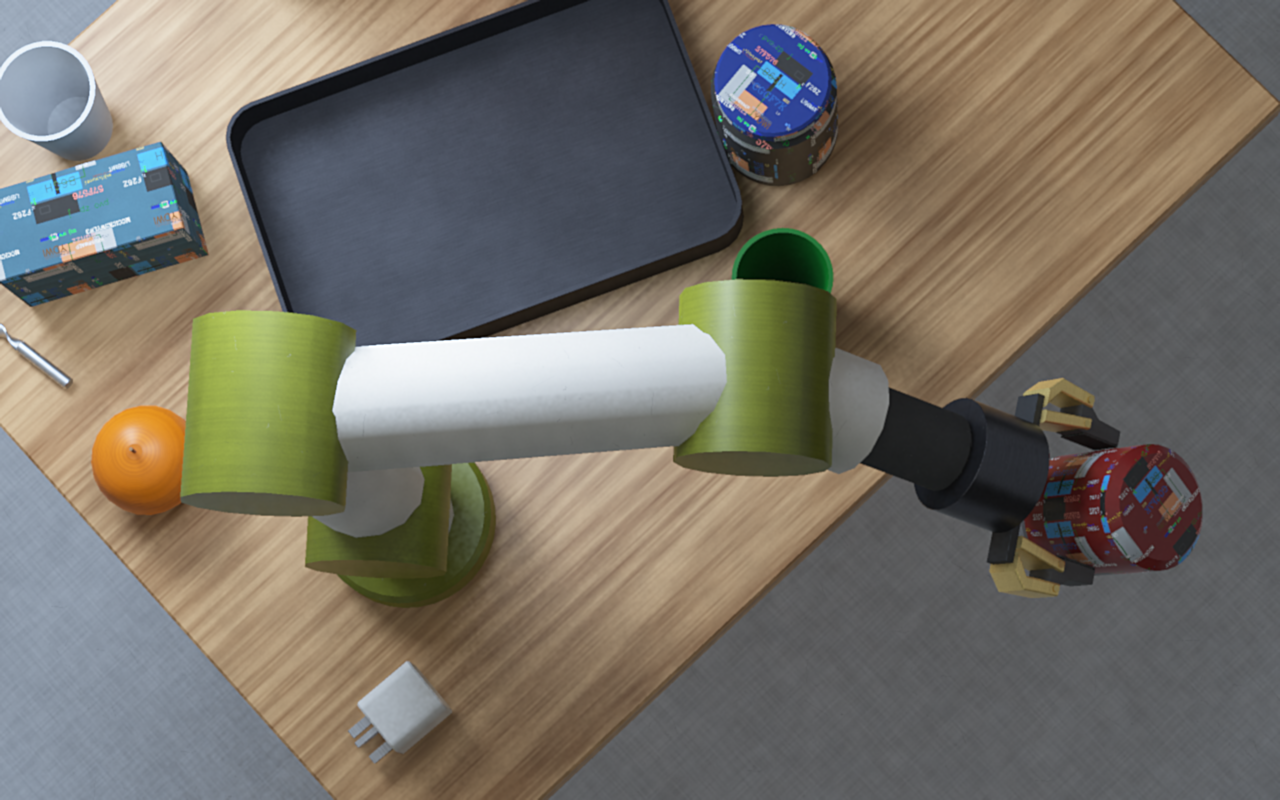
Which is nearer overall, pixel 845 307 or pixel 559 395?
pixel 559 395

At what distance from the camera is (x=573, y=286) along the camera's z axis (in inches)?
77.08

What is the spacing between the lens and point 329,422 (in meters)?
1.563

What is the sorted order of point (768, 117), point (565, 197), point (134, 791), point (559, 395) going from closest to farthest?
point (559, 395), point (768, 117), point (565, 197), point (134, 791)

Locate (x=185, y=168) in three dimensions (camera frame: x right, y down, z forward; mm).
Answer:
(-315, -161, 2034)

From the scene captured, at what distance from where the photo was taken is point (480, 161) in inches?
79.38

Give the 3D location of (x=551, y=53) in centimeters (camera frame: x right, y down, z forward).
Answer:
(-6.1, -24.0, 202.7)

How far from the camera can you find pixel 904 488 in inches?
101.69

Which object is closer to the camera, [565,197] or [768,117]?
[768,117]

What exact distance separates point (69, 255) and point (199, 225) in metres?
0.107

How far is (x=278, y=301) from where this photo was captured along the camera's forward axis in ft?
6.600

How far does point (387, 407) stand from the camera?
1575 mm

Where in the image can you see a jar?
(1119,510)

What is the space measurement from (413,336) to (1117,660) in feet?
2.729

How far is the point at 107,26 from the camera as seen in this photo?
2058 millimetres

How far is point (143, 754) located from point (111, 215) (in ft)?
2.560

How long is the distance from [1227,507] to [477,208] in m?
0.861

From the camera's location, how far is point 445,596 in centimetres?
195.2
